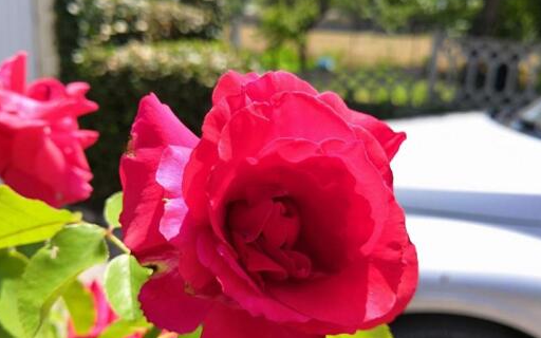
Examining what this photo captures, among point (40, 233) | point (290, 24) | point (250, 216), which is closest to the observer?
point (250, 216)

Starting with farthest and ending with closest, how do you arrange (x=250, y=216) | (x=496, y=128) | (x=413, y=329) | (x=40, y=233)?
1. (x=496, y=128)
2. (x=413, y=329)
3. (x=40, y=233)
4. (x=250, y=216)

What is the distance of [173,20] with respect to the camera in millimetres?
7511

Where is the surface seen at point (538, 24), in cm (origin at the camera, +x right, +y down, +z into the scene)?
(567, -305, 1378)

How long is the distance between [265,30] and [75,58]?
837 centimetres

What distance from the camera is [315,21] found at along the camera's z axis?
1817 centimetres

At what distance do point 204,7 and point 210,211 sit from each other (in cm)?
846

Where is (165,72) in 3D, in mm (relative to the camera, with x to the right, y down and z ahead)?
(-834, -766, 5202)

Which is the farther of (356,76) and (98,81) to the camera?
(356,76)

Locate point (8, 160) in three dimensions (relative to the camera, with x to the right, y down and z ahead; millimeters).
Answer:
(-358, -12, 898)

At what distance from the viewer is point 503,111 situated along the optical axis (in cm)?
332

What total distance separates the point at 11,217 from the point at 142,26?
21.4 ft

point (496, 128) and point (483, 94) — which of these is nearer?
point (496, 128)

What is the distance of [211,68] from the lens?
5319 millimetres

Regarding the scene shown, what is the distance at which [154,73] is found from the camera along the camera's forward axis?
5207 mm

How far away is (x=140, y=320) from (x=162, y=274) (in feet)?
0.92

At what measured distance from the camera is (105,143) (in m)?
5.28

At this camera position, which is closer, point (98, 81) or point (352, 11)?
point (98, 81)

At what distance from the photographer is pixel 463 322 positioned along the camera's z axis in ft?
6.59

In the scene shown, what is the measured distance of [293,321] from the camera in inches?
19.2

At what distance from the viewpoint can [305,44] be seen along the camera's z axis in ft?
47.4

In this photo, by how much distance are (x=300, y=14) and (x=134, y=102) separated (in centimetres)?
1029

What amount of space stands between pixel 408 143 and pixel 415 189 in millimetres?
458
